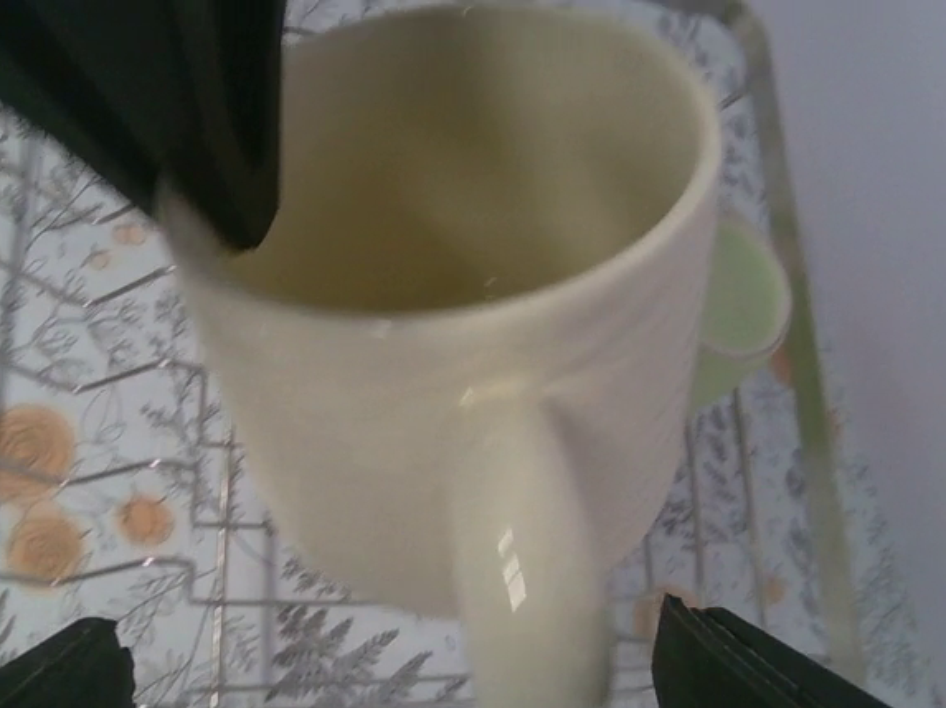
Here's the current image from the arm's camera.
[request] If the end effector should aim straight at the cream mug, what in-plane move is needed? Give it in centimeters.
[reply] 0.7 to the right and 4.0 up
